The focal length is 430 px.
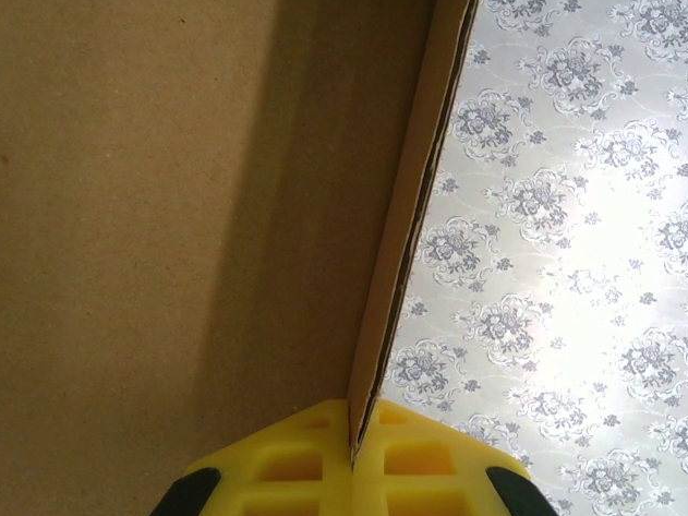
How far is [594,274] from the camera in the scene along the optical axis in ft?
1.25

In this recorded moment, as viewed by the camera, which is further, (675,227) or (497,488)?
(675,227)

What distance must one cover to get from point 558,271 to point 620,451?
177mm

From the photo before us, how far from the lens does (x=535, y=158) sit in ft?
1.24

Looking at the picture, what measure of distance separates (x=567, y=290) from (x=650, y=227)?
9.0 cm

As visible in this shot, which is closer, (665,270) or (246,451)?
(246,451)

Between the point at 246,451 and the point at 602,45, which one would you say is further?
the point at 602,45

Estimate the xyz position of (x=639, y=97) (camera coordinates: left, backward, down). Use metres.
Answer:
(-0.258, -0.367, -0.140)

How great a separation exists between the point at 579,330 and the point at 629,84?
22.1 cm

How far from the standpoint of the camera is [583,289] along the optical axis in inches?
15.01

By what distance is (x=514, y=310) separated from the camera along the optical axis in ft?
1.27

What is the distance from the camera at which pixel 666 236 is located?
1.222ft

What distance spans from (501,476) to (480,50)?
39.4cm

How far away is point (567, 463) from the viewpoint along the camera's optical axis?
0.39 metres

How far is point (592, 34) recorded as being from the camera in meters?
0.37

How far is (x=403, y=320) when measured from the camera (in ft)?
1.30

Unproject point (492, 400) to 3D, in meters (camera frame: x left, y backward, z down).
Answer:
(-0.138, -0.394, 0.133)

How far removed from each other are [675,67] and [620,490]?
0.38 m

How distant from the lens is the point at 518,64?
37.3 cm

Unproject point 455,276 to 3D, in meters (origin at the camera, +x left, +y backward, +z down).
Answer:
(-0.102, -0.390, 0.017)

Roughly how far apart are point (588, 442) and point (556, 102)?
312mm
